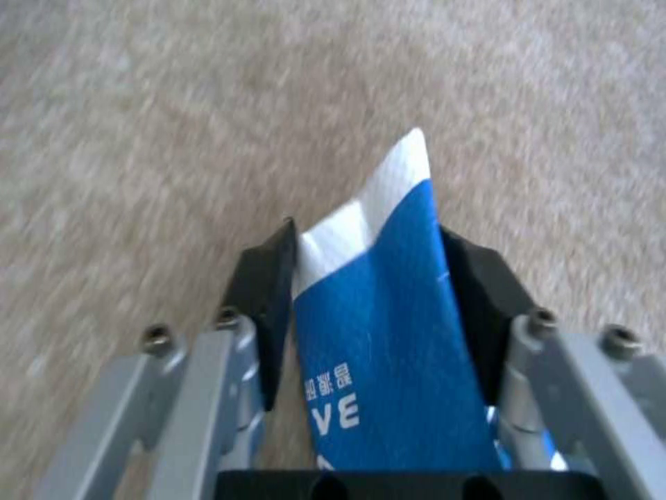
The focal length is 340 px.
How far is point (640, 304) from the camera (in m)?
0.18
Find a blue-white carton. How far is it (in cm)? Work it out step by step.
Location: (388, 348)
Edges: (295, 336), (454, 299)
Span in pixels = sqrt((454 - 295)^2 + (336 - 299)^2) = 163 px
Real span ≈ 5.5 cm
Depth = focal length * real span / span in pixels = 340 * 5.5 / 163 = 11.5 cm
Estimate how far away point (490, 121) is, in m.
0.20
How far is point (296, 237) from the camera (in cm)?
12.8
